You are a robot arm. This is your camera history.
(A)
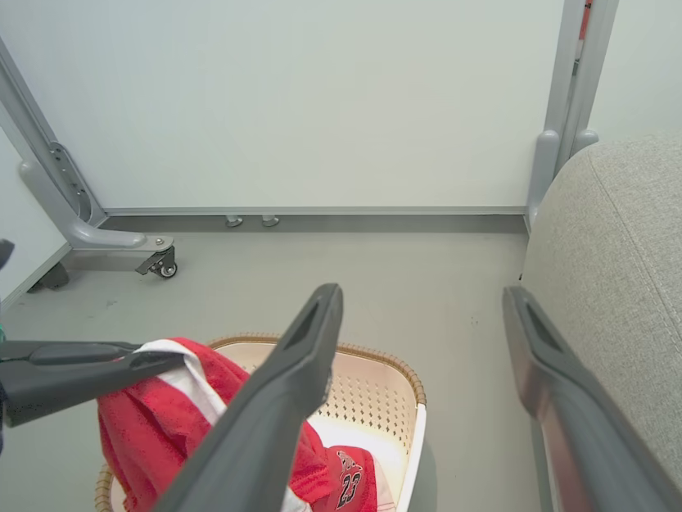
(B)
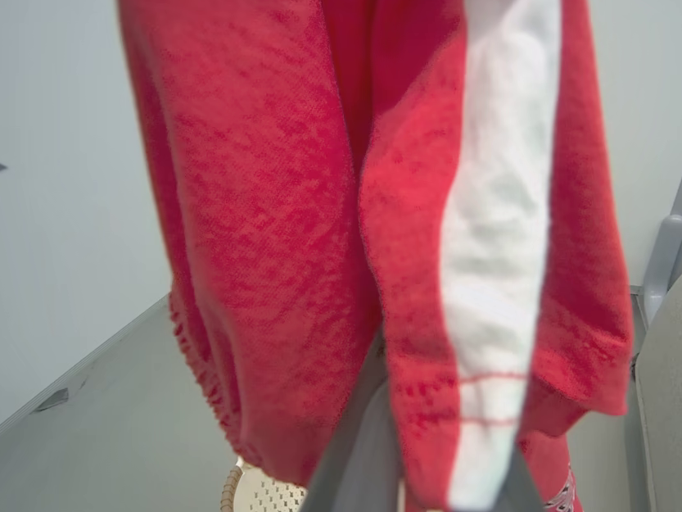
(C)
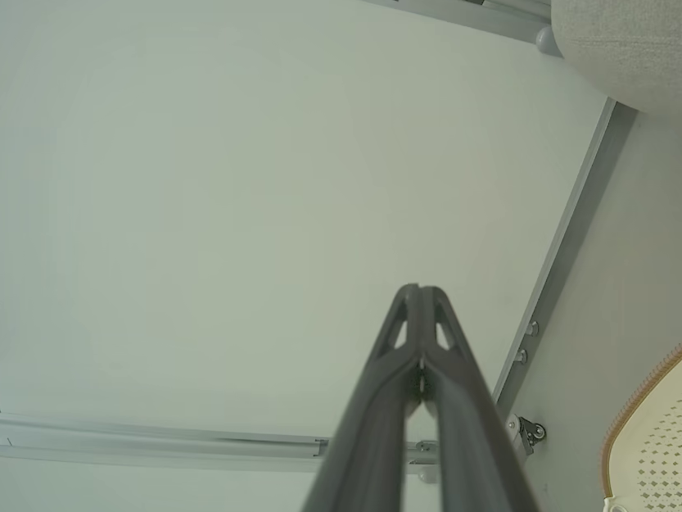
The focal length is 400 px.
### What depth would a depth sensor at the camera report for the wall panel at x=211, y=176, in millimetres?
742

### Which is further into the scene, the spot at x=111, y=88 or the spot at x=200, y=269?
spot at x=200, y=269

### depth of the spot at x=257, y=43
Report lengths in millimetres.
646

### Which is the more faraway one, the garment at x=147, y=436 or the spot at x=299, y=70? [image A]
spot at x=299, y=70

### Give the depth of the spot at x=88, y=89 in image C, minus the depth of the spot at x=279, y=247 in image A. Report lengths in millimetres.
-209

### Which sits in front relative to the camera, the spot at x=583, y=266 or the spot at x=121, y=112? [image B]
spot at x=583, y=266

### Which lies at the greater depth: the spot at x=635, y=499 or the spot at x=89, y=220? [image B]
spot at x=89, y=220

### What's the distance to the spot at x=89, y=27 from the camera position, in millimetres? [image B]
669

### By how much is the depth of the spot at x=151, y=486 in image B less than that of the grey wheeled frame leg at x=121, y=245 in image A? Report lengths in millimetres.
241

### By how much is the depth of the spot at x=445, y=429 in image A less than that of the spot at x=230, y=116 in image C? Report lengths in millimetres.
178

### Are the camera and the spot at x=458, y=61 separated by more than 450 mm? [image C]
yes

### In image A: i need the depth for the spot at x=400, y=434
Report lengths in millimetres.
486

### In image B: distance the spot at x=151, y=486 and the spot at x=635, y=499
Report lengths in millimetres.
666

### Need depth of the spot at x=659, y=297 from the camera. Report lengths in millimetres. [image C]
545

